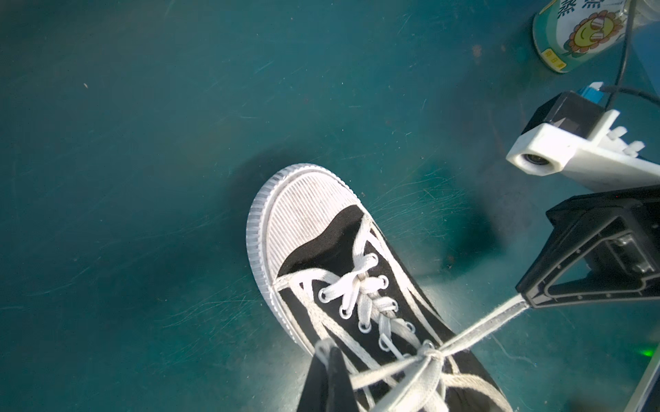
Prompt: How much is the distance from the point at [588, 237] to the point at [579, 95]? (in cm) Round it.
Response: 10 centimeters

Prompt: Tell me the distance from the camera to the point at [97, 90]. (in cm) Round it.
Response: 16 centimeters

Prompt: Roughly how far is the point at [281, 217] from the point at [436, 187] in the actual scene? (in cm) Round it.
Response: 16 centimeters

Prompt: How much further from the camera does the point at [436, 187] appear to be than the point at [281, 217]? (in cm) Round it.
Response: 8 centimeters

